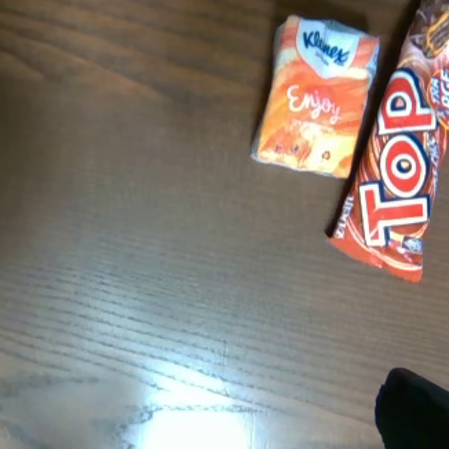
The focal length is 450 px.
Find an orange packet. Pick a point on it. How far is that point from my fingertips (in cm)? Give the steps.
Where the fingertips would meet: at (157, 392), depth ~ 9.5 cm
Orange packet: at (325, 53), depth ~ 22.4 cm
Ahead = object depth - fingertip depth = 22.4 - 9.5 = 12.9 cm
Right of the fingertips ~ 8.3 cm
Down from the fingertips ~ -12.5 cm
Distance = sqrt(ahead**2 + right**2 + down**2) = sqrt(12.9**2 + 8.3**2 + (-12.5)**2) = 19.8 cm
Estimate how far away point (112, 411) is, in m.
0.29
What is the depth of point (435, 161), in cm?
23.6
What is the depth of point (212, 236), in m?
0.27
